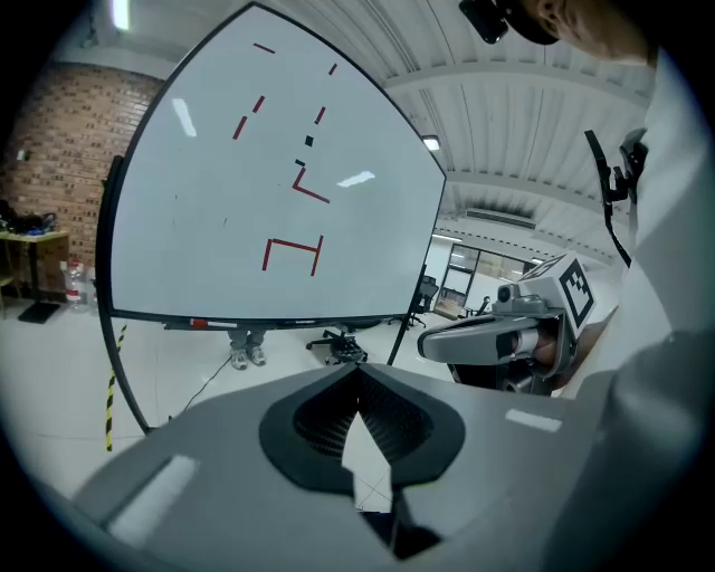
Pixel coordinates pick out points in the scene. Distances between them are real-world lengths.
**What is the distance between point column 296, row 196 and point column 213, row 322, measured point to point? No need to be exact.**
approximately 37 centimetres

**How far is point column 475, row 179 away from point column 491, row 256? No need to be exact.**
approximately 386 centimetres

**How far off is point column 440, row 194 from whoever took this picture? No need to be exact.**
approximately 88 centimetres

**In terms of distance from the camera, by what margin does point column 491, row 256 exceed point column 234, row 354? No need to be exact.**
approximately 361 centimetres

